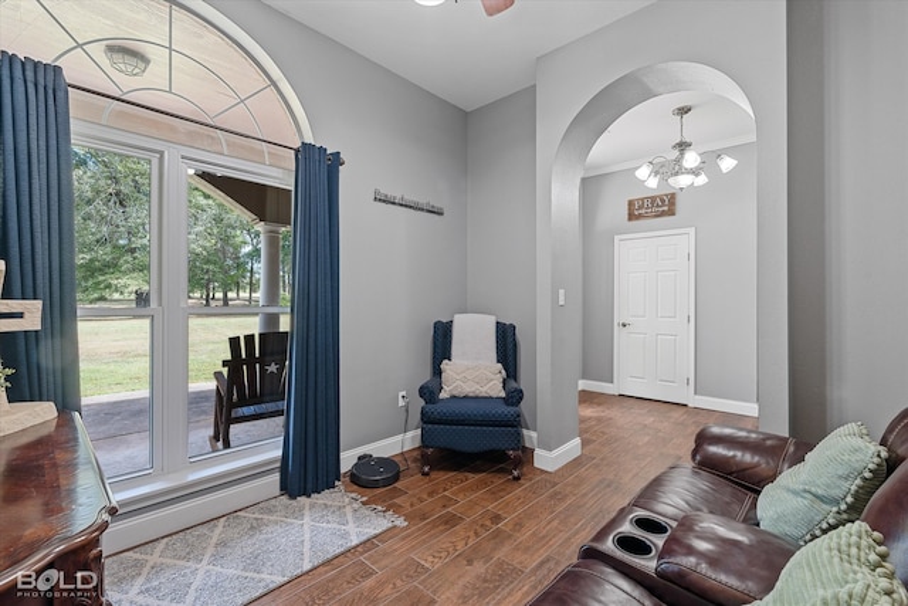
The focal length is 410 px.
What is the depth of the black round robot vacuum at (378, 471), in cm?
276.8
